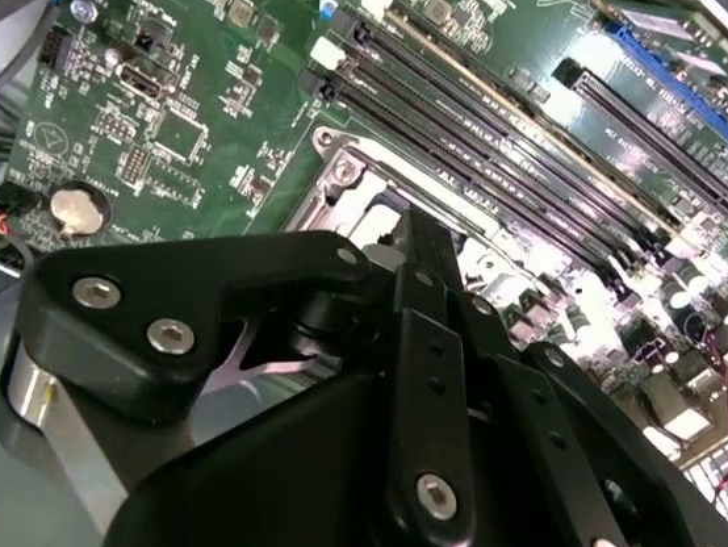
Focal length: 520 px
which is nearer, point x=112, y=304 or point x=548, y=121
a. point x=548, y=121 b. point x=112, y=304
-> b
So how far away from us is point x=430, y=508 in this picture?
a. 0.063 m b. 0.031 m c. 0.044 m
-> a
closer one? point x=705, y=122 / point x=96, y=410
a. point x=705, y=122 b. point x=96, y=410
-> b
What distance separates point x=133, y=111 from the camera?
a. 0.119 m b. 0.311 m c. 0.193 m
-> c
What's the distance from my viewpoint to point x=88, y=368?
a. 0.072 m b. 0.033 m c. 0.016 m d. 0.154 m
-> a
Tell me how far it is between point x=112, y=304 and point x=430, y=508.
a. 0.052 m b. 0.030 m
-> a
